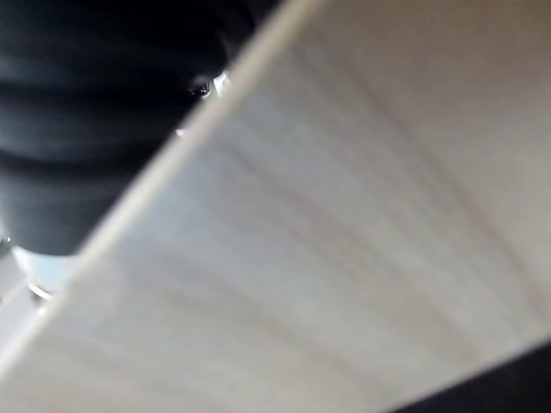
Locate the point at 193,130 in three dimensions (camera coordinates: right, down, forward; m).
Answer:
(-0.019, -0.022, 0.066)

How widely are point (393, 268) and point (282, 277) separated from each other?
1.27 inches

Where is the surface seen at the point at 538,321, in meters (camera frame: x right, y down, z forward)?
(0.088, 0.034, 0.082)

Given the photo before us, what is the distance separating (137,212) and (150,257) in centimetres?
1.4

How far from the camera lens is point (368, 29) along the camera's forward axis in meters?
0.078

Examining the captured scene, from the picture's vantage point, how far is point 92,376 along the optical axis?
0.295ft

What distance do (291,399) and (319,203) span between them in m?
0.072

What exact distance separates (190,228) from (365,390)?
8.1cm

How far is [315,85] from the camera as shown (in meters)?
0.083

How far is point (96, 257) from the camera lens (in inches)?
2.98

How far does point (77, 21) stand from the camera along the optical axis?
8.4cm

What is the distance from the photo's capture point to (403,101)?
0.085m

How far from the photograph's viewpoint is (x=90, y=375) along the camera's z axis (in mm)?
90

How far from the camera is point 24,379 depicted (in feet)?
0.296

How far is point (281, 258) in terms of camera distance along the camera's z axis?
0.245ft

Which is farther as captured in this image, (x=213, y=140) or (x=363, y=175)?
(x=363, y=175)

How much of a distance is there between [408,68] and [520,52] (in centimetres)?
3.5

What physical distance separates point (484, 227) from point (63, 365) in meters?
0.140

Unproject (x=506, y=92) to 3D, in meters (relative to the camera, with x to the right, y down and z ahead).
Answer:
(0.078, -0.040, 0.084)
